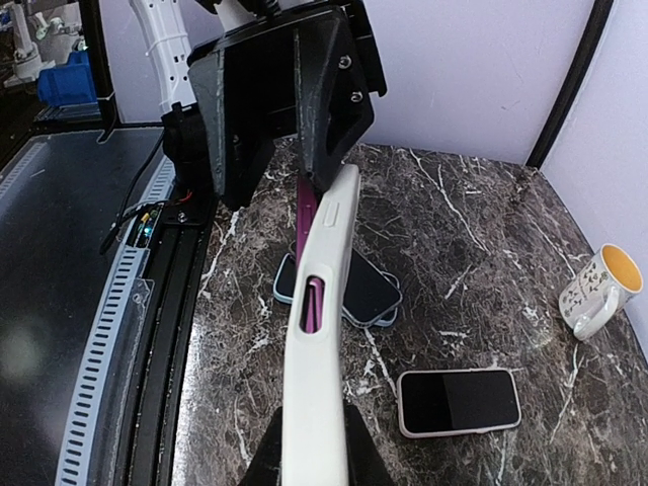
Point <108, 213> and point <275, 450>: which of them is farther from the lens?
point <108, 213>
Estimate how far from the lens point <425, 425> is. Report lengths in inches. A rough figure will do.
12
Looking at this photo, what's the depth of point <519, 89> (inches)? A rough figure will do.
25
